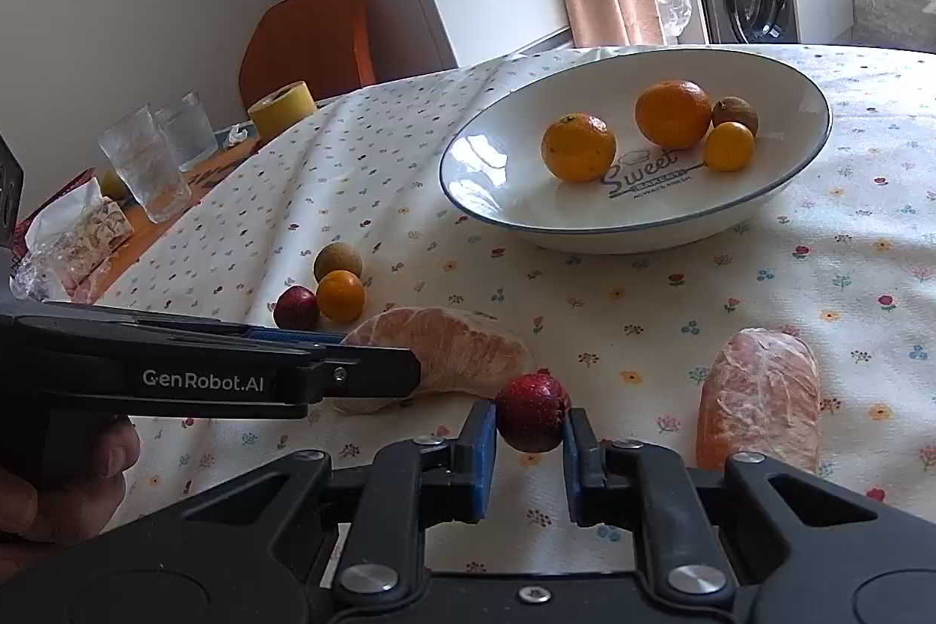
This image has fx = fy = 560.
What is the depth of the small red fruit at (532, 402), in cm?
14.4
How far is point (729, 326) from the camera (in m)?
0.203
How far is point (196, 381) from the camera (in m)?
0.124
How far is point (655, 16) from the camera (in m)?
1.252
